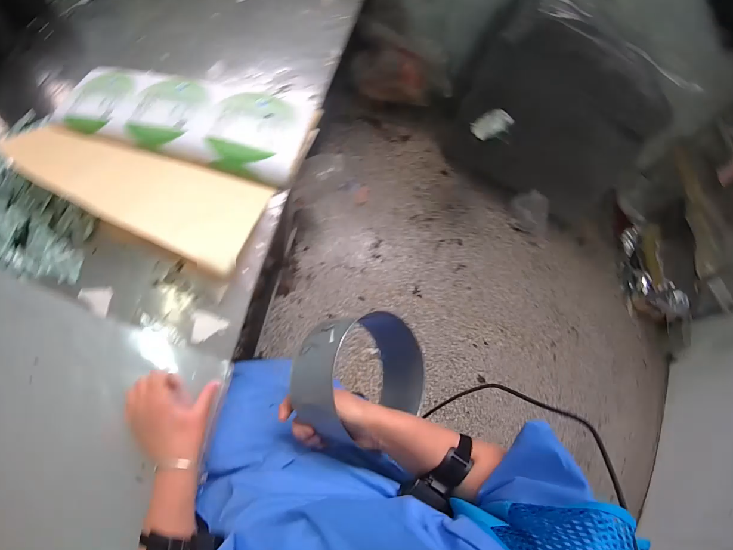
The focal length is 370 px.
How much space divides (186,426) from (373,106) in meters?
1.480

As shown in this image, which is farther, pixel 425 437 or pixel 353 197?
pixel 353 197

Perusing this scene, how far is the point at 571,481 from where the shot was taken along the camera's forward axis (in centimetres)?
22.1

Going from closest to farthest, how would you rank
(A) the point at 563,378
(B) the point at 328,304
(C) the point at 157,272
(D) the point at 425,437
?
(D) the point at 425,437
(C) the point at 157,272
(B) the point at 328,304
(A) the point at 563,378

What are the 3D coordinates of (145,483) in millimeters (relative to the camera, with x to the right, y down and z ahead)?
(-291, 289, 372)

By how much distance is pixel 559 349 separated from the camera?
1.411m

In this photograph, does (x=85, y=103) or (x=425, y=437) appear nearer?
(x=425, y=437)

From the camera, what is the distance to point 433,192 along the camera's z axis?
1.445 meters

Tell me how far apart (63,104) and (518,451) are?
3.028 feet

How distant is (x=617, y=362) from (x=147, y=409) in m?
1.961

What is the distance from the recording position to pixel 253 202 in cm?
51.6

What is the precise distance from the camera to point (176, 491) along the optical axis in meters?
0.322

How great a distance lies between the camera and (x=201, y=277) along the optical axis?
47.8 centimetres

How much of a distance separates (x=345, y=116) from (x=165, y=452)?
138.0 cm

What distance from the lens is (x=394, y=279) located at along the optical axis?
1300mm

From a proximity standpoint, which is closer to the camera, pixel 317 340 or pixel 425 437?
pixel 425 437

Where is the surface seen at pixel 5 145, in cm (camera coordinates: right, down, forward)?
(-69.2, -27.8, 41.8)

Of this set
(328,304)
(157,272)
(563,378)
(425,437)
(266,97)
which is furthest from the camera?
(563,378)

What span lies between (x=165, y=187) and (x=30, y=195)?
26.7 centimetres

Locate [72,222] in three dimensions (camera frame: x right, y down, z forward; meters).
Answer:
(-0.464, -0.093, 0.443)

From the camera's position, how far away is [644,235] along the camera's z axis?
163.6 centimetres

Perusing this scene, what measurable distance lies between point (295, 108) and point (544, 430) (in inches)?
23.34

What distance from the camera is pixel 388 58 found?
4.342 feet
